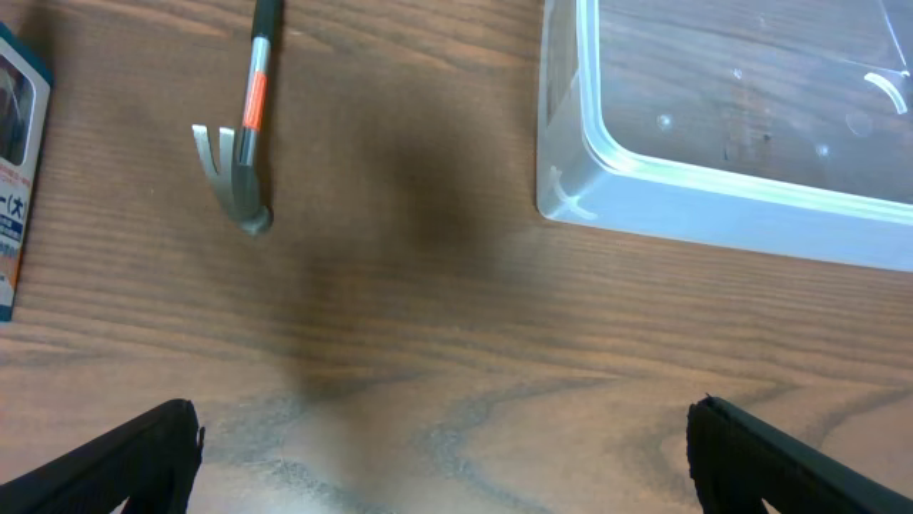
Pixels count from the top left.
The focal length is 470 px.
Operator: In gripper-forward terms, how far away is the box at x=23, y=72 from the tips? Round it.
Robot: 17 centimetres
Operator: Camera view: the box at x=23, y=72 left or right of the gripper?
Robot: left
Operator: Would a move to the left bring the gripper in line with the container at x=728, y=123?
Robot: no
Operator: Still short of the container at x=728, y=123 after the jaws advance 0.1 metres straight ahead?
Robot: yes
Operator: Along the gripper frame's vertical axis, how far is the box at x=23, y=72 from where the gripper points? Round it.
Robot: 5 centimetres up
